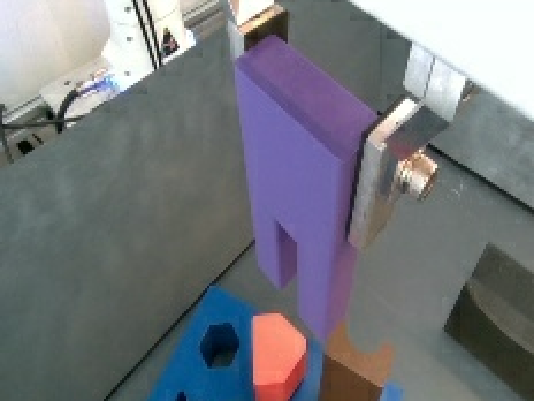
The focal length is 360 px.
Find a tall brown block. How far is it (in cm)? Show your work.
Position in the image: (353, 381)
Opposite edges: (324, 374), (380, 393)
Apparent size = √((380 − 324)² + (393 − 374)²) = 59 px
Physical size ≈ 4.6 cm
Depth = focal length × physical size ÷ apparent size = 360 × 4.6 ÷ 59 = 28.1 cm
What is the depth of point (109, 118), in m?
0.407
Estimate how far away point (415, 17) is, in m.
0.074
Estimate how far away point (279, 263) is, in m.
0.191
